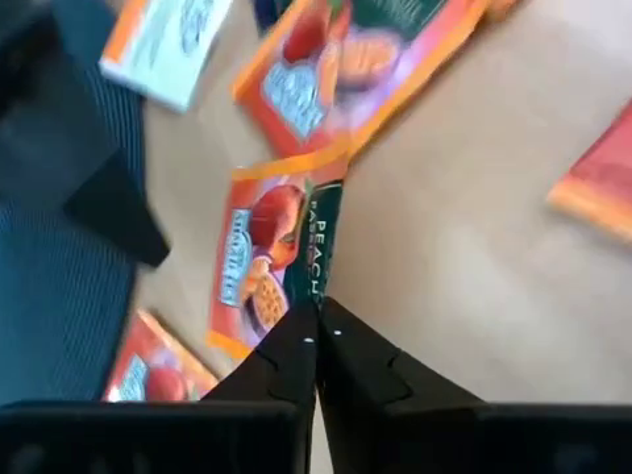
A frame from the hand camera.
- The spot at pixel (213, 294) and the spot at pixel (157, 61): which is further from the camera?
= spot at pixel (157, 61)
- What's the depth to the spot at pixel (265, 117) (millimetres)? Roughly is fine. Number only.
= 154
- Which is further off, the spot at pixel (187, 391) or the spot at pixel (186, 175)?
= spot at pixel (186, 175)
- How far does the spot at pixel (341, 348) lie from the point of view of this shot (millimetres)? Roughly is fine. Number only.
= 78
